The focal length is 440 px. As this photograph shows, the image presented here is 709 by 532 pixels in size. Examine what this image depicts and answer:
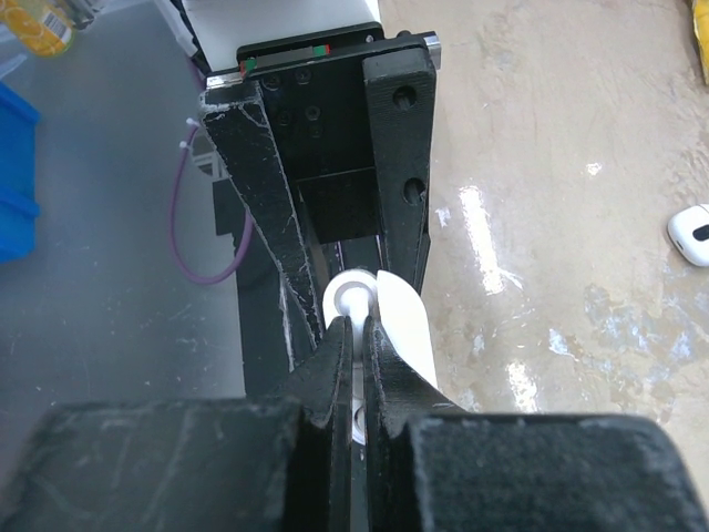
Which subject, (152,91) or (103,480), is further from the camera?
(152,91)

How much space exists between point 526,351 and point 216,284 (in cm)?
31.0

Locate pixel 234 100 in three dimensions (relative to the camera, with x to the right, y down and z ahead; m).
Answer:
(-0.039, -0.052, 0.132)

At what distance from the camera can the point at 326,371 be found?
93mm

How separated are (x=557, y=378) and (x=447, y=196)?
0.658ft

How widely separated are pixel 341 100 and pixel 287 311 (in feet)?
0.997

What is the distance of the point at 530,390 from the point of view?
14.91 inches

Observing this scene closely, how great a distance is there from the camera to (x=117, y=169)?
514 mm

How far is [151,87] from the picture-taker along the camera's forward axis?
54.3cm

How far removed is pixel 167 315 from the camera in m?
0.448

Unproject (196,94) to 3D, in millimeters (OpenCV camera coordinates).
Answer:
(-203, -217, 527)

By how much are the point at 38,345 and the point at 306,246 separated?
1.495ft

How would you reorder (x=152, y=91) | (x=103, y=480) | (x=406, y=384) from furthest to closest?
(x=152, y=91), (x=406, y=384), (x=103, y=480)

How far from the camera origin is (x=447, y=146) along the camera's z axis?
46.1 centimetres

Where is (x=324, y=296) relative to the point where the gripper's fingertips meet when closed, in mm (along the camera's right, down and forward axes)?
(-13, -9, 12)

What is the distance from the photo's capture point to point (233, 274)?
450 mm

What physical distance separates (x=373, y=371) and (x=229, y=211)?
16.23 inches

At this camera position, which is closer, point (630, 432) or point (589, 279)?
point (630, 432)

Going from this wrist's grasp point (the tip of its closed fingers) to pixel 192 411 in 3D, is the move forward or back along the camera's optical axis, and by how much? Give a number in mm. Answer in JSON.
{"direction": "back", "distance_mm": 116}

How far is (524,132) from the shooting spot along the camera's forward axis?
45.2 centimetres

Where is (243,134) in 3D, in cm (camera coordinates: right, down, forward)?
(-3.8, -4.4, 13.8)

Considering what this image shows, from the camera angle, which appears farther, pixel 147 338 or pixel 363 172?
pixel 147 338

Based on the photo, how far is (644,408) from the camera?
1.183ft

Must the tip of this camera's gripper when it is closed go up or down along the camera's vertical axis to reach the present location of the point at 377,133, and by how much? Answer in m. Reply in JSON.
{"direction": "up", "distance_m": 0.063}

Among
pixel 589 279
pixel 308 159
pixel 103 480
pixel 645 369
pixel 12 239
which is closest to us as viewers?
pixel 103 480

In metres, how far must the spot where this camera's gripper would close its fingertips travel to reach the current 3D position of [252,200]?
0.057

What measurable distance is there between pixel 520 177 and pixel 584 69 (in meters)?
0.148
